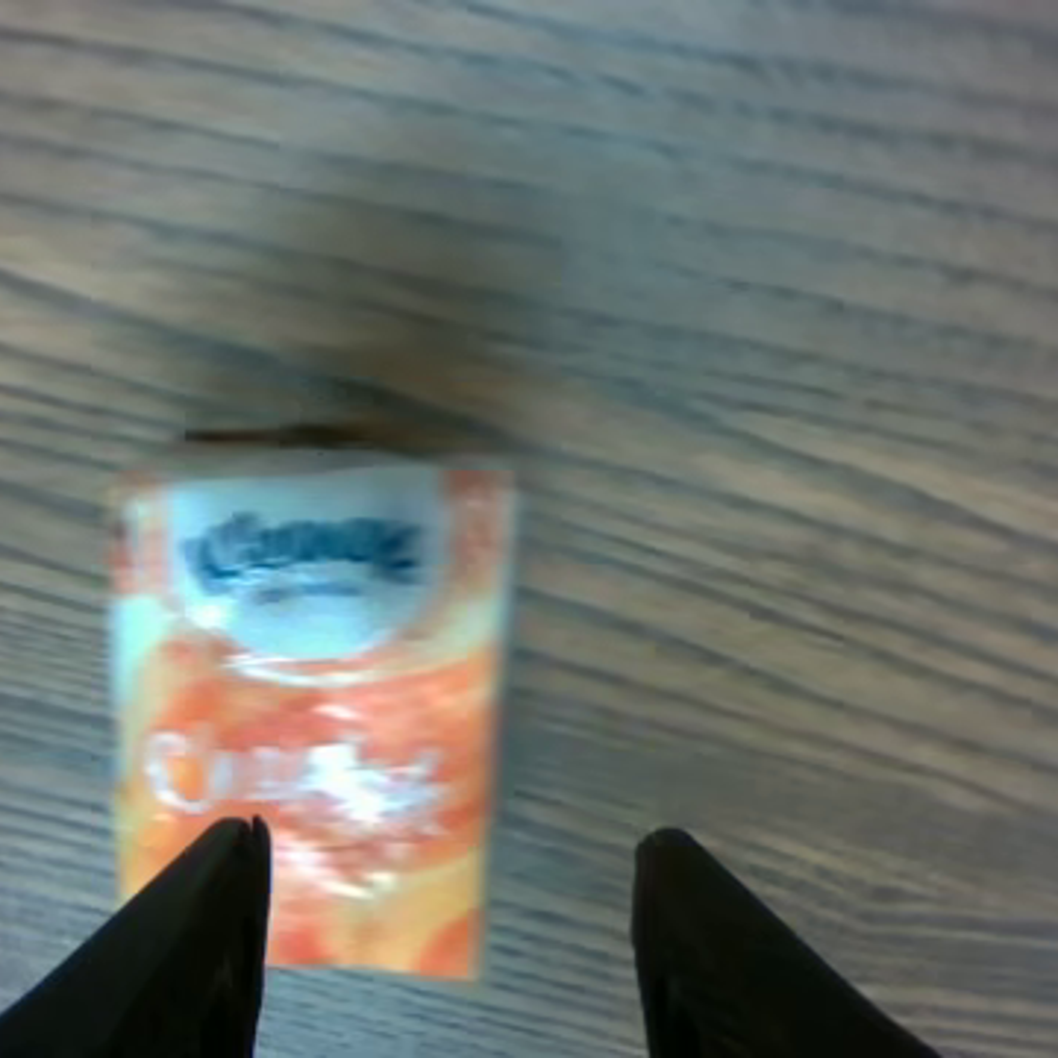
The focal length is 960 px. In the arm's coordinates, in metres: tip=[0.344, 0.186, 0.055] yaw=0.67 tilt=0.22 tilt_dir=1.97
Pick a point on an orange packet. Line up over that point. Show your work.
Orange packet: pixel (312, 559)
Going straight down, the gripper lands at: (444, 732)
Gap right in the image ≈ -0.016 m
Gap up in the image ≈ 0.024 m
Image right, in the arm's axes = (cos(yaw), sin(yaw)) = (cos(0.67), sin(0.67)) = (0.784, 0.621)
Image up, in the arm's axes = (-sin(yaw), cos(yaw)) = (-0.621, 0.784)
Move = gap right * image right + gap up * image up = -0.016 * (0.784, 0.621) + 0.024 * (-0.621, 0.784) = (-0.027, 0.009) m
Goal = tip + move = (0.344, 0.186) + (-0.027, 0.009) = (0.317, 0.195) m
Length of the move = sqrt((-0.027)^2 + 0.009^2) = 0.028 m
Already lined up (within 0.02 m)? 0.028 >= 0.02, so no
